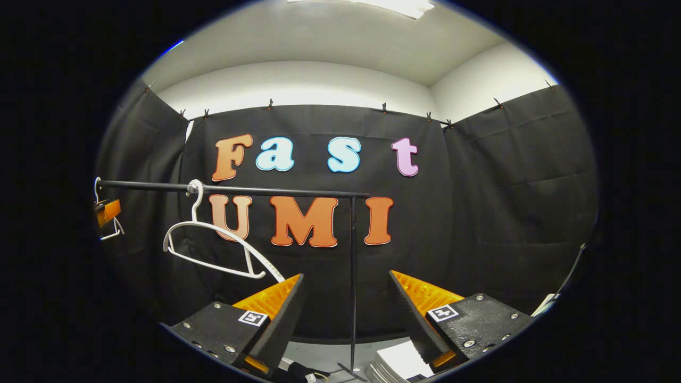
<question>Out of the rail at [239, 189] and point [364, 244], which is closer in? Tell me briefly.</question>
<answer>It looks like the rail at [239, 189] is nearer.</answer>
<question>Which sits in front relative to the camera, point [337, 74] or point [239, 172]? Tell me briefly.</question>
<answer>Point [239, 172] is nearer.</answer>
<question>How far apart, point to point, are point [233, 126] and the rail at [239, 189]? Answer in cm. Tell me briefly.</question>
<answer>Just about 106.1 cm.</answer>
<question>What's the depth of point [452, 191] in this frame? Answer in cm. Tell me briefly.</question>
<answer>I'd estimate 106.9 cm.</answer>
